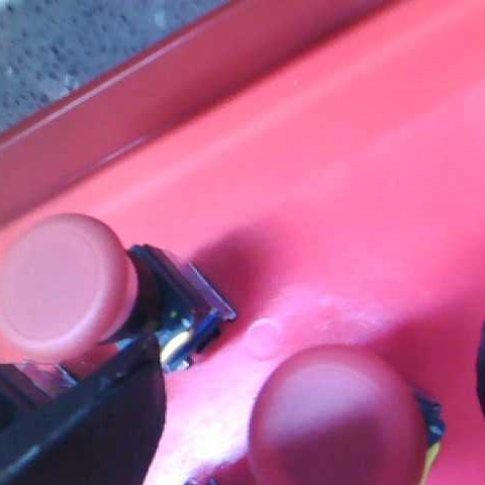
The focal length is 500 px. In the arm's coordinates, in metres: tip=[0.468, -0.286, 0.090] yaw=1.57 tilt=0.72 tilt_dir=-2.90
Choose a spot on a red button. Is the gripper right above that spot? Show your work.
Red button: pixel (334, 414)
Where the gripper would land: (327, 367)
Gap right in the image ~ 0.003 m
Gap up in the image ~ -0.010 m
Image right, in the arm's axes = (cos(yaw), sin(yaw)) = (cos(1.57), sin(1.57)) = (0.001, 1.000)
Image up, in the arm's axes = (-sin(yaw), cos(yaw)) = (-1.000, 0.001)
Move = gap right * image right + gap up * image up = 0.003 * (0.001, 1.000) + (-0.010) * (-1.000, 0.001) = (0.010, 0.003) m
Goal = tip + move = (0.468, -0.286) + (0.010, 0.003) = (0.478, -0.283) m
Distance to move = sqrt(0.010**2 + 0.003**2) = 0.010 m
Lined up (within 0.02 m)? 0.010 < 0.02, so yes
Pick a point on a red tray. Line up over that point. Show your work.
Red tray: pixel (419, 172)
Where the gripper would land: (327, 367)
Gap right in the image ~ 0.025 m
Gap up in the image ~ 0.076 m
Image right, in the arm's axes = (cos(yaw), sin(yaw)) = (cos(1.57), sin(1.57)) = (0.001, 1.000)
Image up, in the arm's axes = (-sin(yaw), cos(yaw)) = (-1.000, 0.001)
Move = gap right * image right + gap up * image up = 0.025 * (0.001, 1.000) + 0.076 * (-1.000, 0.001) = (-0.076, 0.025) m
Goal = tip + move = (0.468, -0.286) + (-0.076, 0.025) = (0.392, -0.261) m
Distance to move = sqrt((-0.076)**2 + 0.025**2) = 0.080 m
Already lined up (within 0.02 m)? 0.080 >= 0.02, so no
